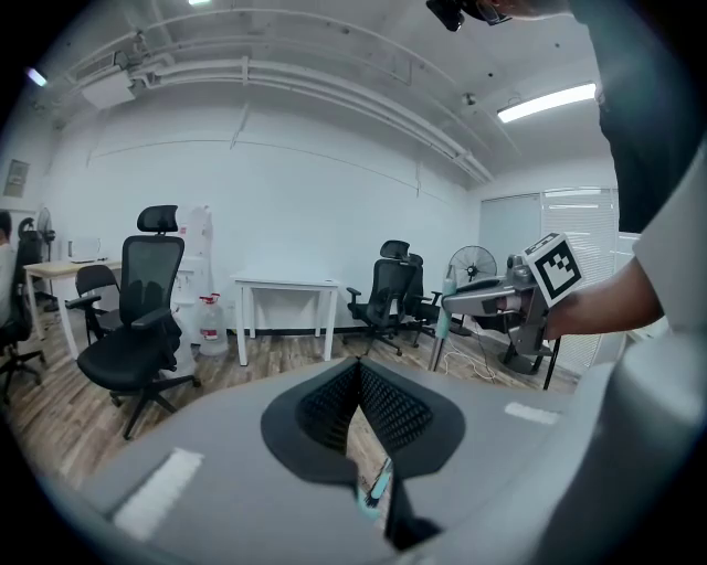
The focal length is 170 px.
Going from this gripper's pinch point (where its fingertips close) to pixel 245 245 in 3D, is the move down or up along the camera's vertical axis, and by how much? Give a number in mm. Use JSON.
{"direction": "up", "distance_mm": 395}

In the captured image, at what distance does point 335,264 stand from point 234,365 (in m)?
1.383

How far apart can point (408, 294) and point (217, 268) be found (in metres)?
2.189

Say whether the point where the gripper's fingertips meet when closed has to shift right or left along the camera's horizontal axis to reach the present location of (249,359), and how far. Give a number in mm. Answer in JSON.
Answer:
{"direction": "left", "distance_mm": 933}

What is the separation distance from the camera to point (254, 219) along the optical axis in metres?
1.453

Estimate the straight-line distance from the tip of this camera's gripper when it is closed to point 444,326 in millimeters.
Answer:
178

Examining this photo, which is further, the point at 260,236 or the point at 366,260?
the point at 366,260

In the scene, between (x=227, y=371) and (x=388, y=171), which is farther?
(x=388, y=171)

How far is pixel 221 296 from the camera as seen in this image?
4.716 ft

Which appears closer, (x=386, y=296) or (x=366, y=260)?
(x=386, y=296)

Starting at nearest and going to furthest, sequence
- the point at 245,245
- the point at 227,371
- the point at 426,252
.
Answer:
the point at 227,371, the point at 245,245, the point at 426,252

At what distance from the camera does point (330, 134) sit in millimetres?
1569

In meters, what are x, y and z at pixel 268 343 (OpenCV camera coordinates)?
(-0.879, 0.658, 1.549)

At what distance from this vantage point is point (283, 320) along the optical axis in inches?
68.21

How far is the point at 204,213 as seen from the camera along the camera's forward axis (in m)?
1.176

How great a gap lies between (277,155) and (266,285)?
1384 millimetres

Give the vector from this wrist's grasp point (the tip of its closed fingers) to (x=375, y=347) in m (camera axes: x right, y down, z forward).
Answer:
(0.221, 0.698, 1.673)

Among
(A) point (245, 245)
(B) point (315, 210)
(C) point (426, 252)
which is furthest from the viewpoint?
(C) point (426, 252)

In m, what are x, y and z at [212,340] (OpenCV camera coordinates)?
(-1.230, 0.526, 1.145)

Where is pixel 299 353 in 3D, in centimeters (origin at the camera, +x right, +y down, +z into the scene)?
(-52.6, 71.3, 149.3)

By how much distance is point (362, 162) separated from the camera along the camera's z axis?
5.811 ft

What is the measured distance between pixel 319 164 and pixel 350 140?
0.544 meters

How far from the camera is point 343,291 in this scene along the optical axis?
1932mm

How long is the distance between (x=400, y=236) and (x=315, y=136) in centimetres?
160.2

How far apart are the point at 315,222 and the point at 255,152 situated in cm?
99.5

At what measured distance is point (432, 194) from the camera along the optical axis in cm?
224.3

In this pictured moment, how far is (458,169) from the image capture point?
2447mm
